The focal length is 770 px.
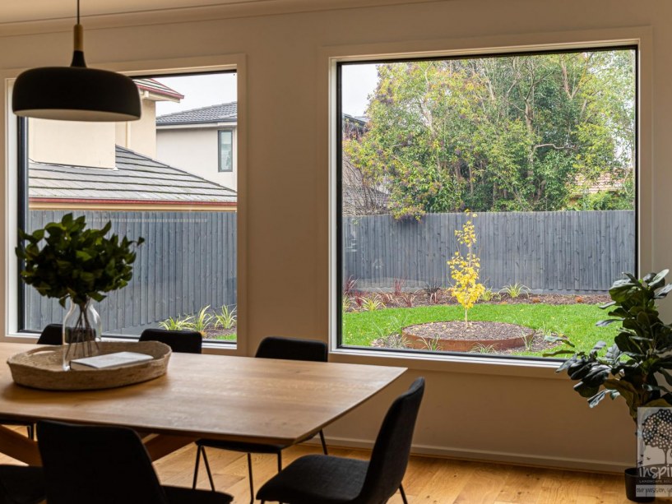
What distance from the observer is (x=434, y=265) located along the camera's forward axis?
4.68 metres

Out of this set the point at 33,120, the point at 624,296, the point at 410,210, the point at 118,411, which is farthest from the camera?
the point at 33,120

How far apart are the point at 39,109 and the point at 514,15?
9.15 ft

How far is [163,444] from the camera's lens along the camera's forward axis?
2.84m

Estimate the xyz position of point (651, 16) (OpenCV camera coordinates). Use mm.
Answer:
(1712, -1275, 4166)

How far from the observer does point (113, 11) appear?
5035mm

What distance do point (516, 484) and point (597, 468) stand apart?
543 millimetres

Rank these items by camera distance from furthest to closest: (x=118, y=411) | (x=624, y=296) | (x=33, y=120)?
(x=33, y=120) > (x=624, y=296) > (x=118, y=411)

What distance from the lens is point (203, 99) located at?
5.11m

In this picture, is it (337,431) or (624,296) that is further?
(337,431)

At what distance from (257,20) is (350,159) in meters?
1.07

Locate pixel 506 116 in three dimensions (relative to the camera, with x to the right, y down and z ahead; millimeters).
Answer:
(1001, -798, 4513)

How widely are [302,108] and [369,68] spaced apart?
49cm

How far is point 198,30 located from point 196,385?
2.92 metres

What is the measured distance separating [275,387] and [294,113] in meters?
2.41

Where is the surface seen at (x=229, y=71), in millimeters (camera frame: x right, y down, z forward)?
(-696, -1187, 5028)

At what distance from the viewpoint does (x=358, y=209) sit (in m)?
4.81

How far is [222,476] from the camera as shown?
4.19 m

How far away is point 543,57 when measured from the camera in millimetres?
4432

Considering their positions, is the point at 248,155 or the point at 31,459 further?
the point at 248,155

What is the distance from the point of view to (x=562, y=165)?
4.42 meters

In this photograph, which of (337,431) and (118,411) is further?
(337,431)

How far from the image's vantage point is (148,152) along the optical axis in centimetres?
525
